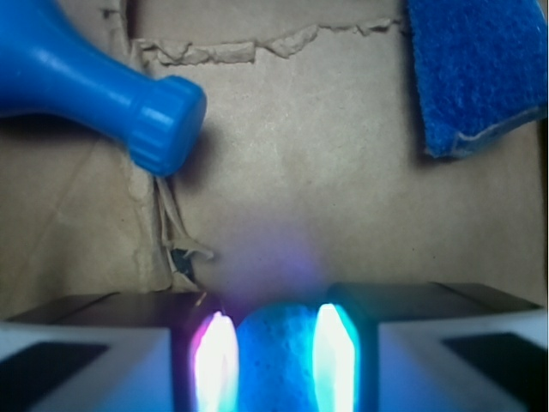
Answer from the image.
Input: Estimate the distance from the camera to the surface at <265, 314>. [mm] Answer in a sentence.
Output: I'd say 68 mm.
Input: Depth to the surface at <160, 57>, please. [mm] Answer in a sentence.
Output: It's roughly 64 mm from the lens.
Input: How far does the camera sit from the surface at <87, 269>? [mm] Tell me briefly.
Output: 64 mm.
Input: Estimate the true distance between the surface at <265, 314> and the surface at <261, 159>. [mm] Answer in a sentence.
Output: I'd say 37 mm.
